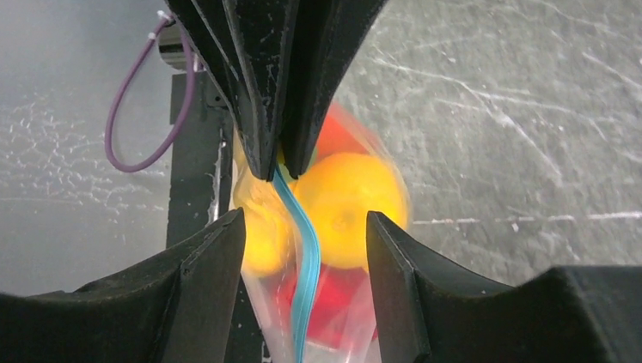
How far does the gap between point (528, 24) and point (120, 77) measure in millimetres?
505

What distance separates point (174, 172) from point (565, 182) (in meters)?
0.43

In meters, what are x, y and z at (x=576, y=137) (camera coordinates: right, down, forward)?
(0.285, -0.049, 0.412)

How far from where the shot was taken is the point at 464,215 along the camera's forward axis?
1.308 feet

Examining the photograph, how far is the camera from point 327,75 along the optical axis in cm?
10.9

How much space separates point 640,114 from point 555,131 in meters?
0.10

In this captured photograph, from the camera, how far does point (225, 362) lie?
376 mm

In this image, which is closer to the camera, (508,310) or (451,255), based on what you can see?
(508,310)

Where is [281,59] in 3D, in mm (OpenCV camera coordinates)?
(-10, -32, 98)

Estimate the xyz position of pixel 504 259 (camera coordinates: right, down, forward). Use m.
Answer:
(0.189, 0.081, 0.386)

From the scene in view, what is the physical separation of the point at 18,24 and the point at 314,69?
57.3cm

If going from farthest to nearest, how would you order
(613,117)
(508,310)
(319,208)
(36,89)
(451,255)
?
1. (36,89)
2. (613,117)
3. (451,255)
4. (319,208)
5. (508,310)

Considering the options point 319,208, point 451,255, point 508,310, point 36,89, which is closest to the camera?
point 508,310

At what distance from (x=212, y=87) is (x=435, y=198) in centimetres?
28.6

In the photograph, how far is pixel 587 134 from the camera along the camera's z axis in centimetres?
41.2

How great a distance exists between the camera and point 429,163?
1.358 ft

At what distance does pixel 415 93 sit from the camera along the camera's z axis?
434mm

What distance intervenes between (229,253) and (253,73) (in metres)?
0.06

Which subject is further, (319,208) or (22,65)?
(22,65)

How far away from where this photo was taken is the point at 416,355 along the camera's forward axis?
0.07 meters

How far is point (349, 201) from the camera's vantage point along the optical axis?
22.7cm

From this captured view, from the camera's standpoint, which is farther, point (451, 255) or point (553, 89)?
point (553, 89)

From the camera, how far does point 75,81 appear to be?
45.7 centimetres
